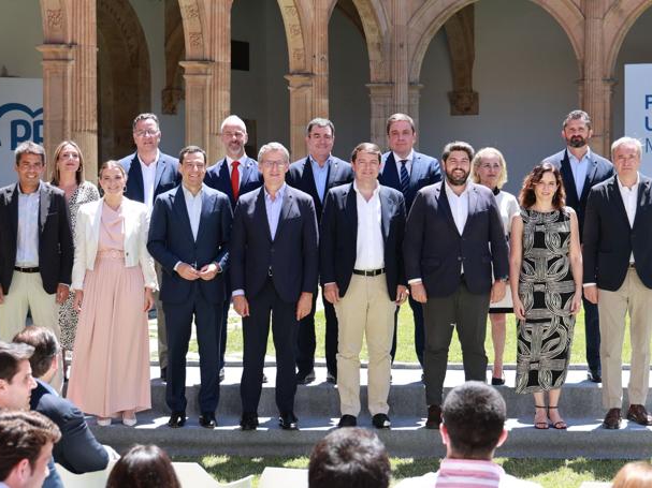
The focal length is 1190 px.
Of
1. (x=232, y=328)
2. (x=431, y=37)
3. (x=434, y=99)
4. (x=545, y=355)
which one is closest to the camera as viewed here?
(x=545, y=355)

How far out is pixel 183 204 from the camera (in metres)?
6.82

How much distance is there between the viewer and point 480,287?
6.62 m

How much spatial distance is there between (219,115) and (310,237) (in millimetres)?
9272

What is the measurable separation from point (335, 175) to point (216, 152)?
8526mm

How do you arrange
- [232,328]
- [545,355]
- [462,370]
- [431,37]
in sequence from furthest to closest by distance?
[431,37] → [232,328] → [462,370] → [545,355]

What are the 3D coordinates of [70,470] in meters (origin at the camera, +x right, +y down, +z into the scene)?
(-1.00, 0.89, 4.66)

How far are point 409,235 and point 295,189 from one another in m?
0.76

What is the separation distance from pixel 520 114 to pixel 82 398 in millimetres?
19039

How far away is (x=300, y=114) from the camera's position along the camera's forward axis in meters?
18.5

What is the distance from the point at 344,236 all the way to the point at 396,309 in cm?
63

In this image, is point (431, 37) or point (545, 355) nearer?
point (545, 355)

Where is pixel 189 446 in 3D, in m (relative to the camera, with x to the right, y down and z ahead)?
(-0.78, 1.16, 6.77)

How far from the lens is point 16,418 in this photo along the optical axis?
10.5 feet

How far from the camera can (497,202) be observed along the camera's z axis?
7.25 m

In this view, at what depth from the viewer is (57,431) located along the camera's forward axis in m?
3.36

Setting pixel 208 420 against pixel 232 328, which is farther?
pixel 232 328

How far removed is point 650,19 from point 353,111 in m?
6.66

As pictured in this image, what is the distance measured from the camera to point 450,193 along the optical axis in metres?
6.68

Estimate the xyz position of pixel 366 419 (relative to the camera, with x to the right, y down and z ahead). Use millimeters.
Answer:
(244, 1052, 7085)

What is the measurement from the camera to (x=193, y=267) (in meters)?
6.79

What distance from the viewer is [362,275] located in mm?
6687

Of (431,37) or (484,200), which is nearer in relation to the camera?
(484,200)
